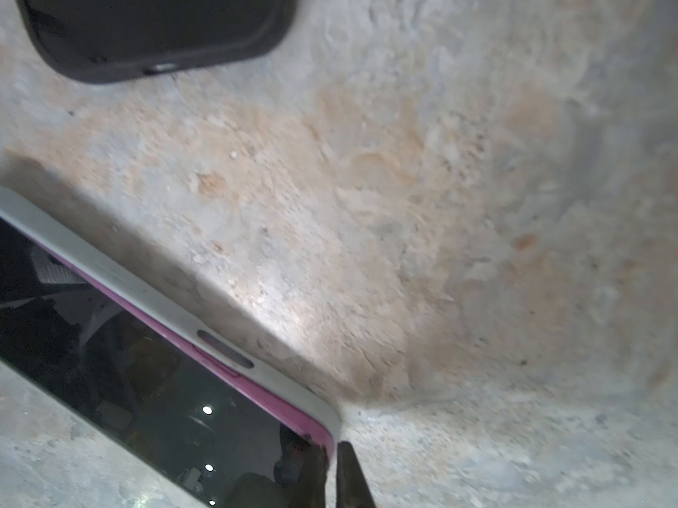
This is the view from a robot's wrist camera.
**Question:** Report the 3D vector pointing from the gripper's fingertips to the phone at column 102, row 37. Axes: x right, y down, z forward. Units: centimetres.
**Answer:** (-5.6, -11.1, -1.5)

